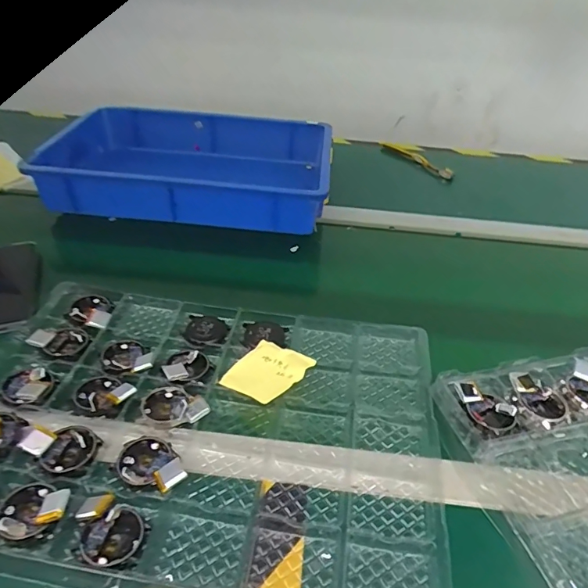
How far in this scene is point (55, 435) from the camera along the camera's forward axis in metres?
0.397

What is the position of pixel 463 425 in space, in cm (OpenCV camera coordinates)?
(15.8, 12.3, 43.6)

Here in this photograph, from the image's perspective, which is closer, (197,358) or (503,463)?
(503,463)

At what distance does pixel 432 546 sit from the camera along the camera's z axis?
35.2cm

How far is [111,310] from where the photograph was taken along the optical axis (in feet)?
1.755

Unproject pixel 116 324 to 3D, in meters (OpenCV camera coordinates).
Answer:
(-0.199, 0.034, 0.525)

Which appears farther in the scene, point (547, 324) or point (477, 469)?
point (547, 324)

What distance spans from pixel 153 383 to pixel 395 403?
0.785 feet

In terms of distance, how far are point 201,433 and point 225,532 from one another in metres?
0.091

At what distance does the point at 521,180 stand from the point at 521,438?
570 mm

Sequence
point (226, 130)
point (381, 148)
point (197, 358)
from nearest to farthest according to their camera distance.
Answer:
point (197, 358)
point (226, 130)
point (381, 148)

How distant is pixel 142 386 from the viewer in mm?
457

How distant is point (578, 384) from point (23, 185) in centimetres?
76.8

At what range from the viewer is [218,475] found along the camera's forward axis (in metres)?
0.397

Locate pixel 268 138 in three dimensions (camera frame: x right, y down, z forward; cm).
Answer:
(-4.5, -27.9, 83.4)

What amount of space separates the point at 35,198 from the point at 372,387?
0.570m

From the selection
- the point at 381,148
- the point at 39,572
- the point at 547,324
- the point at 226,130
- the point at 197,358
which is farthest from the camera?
the point at 381,148

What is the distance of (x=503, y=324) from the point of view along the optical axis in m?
0.616

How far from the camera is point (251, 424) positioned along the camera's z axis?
44.9 centimetres

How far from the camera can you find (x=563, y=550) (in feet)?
1.175

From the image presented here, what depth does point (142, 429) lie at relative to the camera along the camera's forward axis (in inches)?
16.74

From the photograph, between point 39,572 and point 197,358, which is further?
point 197,358

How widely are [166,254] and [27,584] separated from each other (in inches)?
16.70
